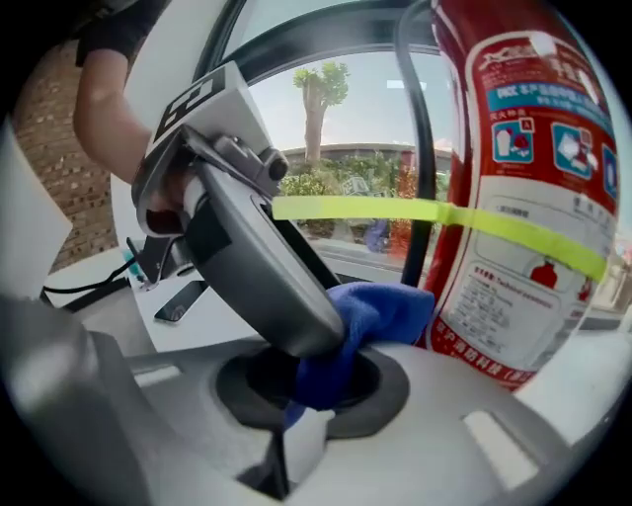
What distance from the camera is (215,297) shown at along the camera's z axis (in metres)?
0.27

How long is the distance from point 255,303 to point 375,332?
59mm

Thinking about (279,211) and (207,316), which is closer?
(279,211)

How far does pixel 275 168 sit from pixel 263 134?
0.03 m

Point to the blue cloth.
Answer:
(380, 308)

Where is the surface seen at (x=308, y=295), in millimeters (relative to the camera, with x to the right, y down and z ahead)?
(-4, 19, 66)

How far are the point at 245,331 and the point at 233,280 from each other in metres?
0.20

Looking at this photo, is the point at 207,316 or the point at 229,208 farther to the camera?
the point at 207,316

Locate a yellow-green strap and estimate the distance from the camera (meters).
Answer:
[444,210], 0.067 meters

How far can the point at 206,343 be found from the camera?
0.555 ft

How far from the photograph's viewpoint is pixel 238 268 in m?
0.06

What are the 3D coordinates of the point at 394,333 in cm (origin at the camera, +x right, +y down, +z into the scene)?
(3.9, 4.1, 6.6)

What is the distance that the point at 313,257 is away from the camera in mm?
117

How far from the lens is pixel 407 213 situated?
6.3 centimetres

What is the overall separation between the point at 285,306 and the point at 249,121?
0.13m

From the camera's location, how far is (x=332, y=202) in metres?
0.06

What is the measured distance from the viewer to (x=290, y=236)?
125mm

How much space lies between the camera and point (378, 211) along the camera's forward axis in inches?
2.41
